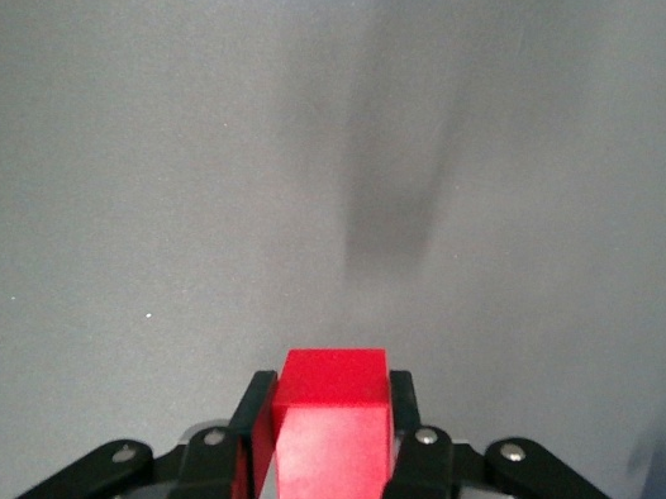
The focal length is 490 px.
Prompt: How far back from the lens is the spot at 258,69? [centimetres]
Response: 22.0 cm

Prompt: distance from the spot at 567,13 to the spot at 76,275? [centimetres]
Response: 26.3 cm

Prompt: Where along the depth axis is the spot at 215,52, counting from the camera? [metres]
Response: 0.217 m

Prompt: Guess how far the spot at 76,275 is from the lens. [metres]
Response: 0.239 m

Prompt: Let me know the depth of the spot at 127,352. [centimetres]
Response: 24.9 cm

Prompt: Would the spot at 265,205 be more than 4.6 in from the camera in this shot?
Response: Yes

